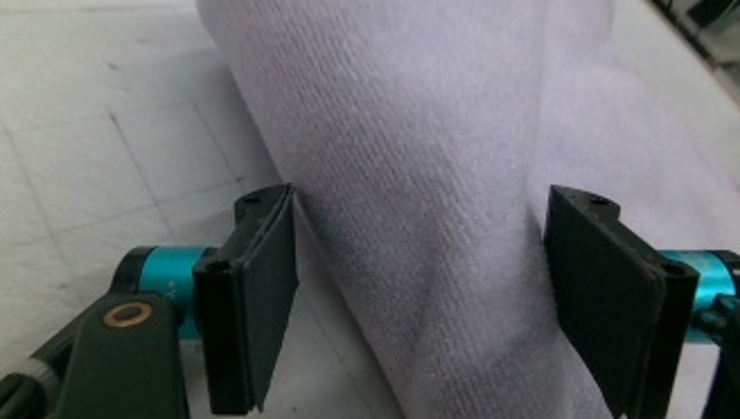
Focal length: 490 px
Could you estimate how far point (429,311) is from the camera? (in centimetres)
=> It's 8.4 cm away.
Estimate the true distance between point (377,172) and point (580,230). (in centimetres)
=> It's about 3.7 cm.
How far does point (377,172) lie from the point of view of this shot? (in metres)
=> About 0.088 m from the camera.
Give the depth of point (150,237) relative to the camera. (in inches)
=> Roughly 3.9 in.
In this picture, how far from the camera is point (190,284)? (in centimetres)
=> Approximately 7.1 cm.
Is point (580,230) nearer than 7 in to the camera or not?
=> Yep.
